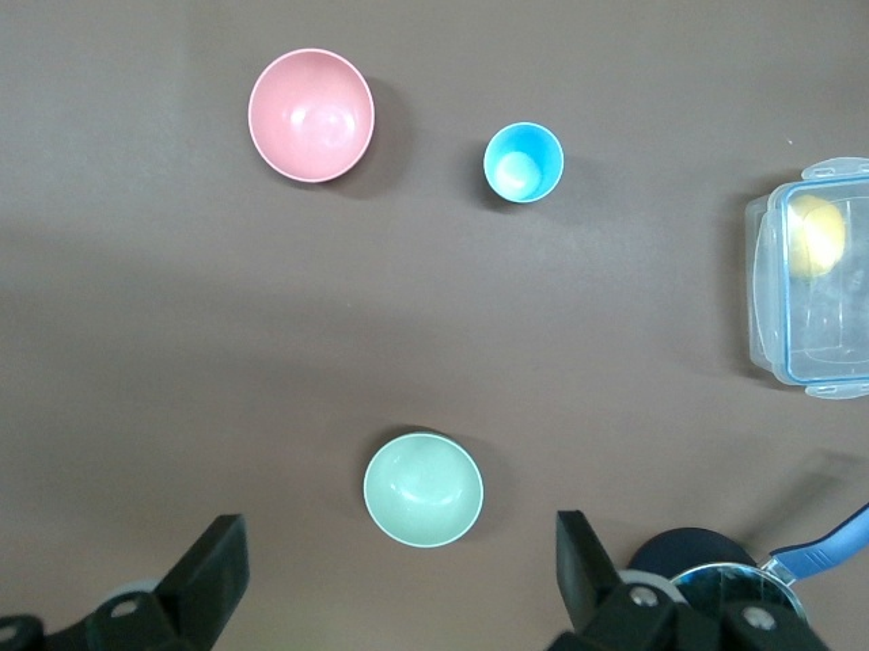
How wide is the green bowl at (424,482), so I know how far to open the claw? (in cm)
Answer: Roughly 13.6 cm.
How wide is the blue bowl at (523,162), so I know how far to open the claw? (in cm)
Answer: Roughly 8.0 cm.
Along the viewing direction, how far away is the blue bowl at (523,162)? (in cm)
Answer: Roughly 57.0 cm.
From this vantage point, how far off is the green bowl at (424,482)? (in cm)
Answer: Roughly 63.2 cm.
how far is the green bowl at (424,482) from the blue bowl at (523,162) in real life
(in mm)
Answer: Roughly 387 mm.
